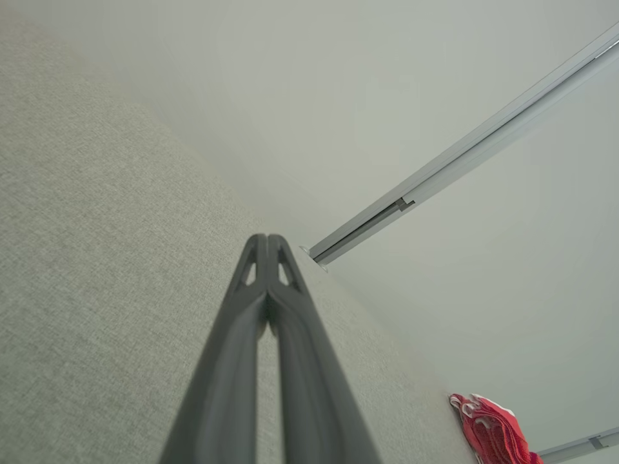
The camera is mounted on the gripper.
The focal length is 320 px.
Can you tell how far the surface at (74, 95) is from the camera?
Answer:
About 28.0 centimetres
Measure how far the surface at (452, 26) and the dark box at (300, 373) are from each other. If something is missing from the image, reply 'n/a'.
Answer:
n/a
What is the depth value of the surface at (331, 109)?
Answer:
About 64.9 centimetres
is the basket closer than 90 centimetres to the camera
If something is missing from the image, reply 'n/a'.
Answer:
n/a
